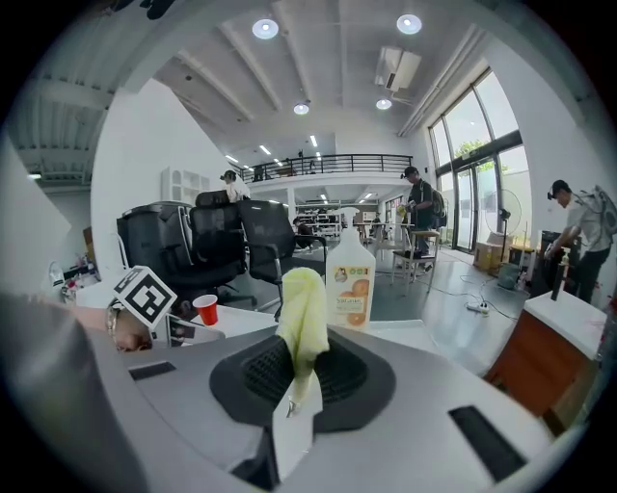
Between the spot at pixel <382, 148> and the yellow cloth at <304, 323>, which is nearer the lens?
The yellow cloth at <304, 323>, it seems.

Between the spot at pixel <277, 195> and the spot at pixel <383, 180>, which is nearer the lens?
The spot at pixel <383, 180>, it seems.

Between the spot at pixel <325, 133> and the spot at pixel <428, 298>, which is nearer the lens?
The spot at pixel <428, 298>, it seems.

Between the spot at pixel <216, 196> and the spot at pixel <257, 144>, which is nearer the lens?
The spot at pixel <216, 196>, it seems.

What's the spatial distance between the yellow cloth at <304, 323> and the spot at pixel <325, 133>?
They're about 702 centimeters apart.

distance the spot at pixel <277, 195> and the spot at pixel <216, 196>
Straight line: 531 centimeters.

